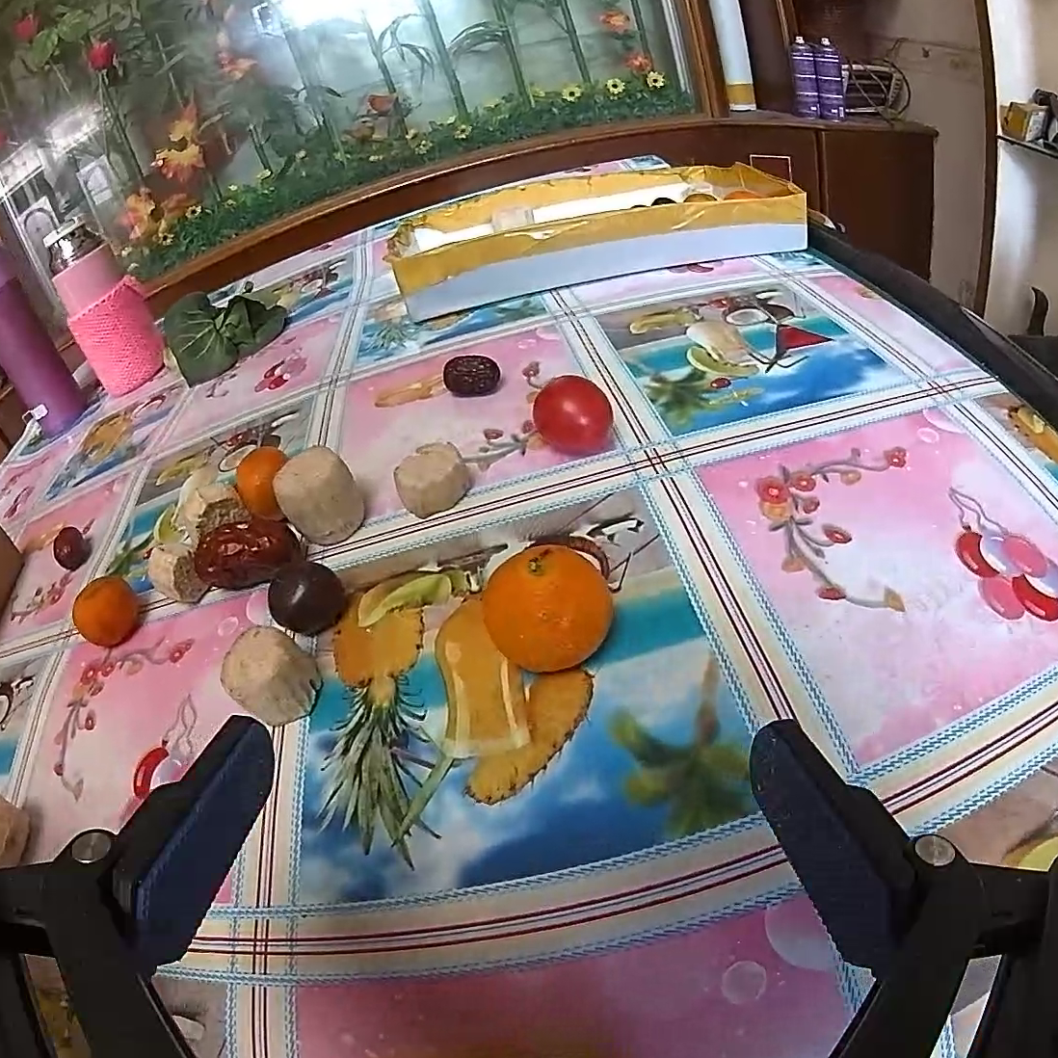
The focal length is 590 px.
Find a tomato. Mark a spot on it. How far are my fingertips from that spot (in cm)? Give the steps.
Where the fingertips would meet: at (515, 713), depth ≈ 12.9 cm
Tomato: at (570, 412), depth ≈ 22.0 cm
Ahead = object depth - fingertip depth = 22.0 - 12.9 = 9.1 cm
Right of the fingertips ≈ 2.2 cm
Down from the fingertips ≈ -8.9 cm
Straight-line distance = √(ahead² + right² + down²) = √(9.1² + 2.2² + (-8.9)²) = 12.9 cm
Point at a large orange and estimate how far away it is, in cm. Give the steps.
Position in the image: (546, 610)
Edge pixels: (542, 537), (555, 673)
Size in the image = √((555 - 542)² + (673 - 537)²) = 137 px
Actual size ≈ 3.7 cm
Depth = focal length × actual size / size in the image = 590 × 3.7 / 137 = 15.9 cm
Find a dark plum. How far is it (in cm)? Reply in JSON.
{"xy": [305, 597], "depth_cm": 19.0}
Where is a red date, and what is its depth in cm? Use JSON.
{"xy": [246, 552], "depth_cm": 20.8}
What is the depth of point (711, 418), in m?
0.23
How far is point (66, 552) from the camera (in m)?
0.27
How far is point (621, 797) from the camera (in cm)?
13.3
